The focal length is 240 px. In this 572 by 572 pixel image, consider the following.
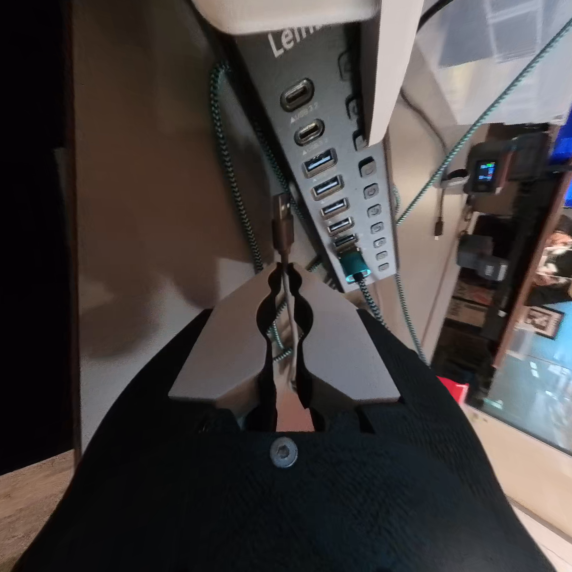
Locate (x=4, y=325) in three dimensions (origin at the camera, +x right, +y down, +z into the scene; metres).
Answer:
(-0.093, 0.013, 0.079)

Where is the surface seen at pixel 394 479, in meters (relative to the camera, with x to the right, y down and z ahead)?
(0.021, 0.037, 0.046)

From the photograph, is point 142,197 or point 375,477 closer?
point 375,477

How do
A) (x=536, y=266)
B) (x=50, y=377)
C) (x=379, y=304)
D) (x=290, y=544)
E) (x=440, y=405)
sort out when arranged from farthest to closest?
(x=536, y=266) → (x=379, y=304) → (x=50, y=377) → (x=440, y=405) → (x=290, y=544)

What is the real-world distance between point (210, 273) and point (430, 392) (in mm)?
106

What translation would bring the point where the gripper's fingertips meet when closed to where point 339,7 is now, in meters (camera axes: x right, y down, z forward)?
(0.014, -0.060, -0.090)

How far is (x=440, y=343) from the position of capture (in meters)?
3.68

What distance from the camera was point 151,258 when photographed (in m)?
0.10

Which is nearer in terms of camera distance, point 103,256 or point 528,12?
point 103,256

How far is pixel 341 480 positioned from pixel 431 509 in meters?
0.02

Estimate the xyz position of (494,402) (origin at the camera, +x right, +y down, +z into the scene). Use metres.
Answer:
(2.752, 1.538, 3.164)

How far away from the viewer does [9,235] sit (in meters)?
0.07

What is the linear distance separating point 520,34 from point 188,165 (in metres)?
0.25

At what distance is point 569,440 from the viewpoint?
107.24 inches

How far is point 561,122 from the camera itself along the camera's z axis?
265 millimetres

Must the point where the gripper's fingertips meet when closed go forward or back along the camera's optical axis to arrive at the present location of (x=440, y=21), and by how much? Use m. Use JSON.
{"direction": "forward", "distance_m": 0.023}

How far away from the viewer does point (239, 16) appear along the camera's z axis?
6.3 centimetres

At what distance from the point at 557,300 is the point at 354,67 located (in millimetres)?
2527

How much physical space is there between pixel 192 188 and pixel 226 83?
0.160ft

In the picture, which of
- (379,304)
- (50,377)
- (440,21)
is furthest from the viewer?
(379,304)

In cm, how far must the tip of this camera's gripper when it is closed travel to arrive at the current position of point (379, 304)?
19.5

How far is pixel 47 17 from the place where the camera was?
68 mm

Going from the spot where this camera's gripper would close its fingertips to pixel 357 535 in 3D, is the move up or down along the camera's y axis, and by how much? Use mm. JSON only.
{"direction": "down", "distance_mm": 55}

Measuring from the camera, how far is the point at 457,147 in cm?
16.4

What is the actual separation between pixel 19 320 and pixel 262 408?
14.0cm

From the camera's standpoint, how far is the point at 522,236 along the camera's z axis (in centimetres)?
132.9
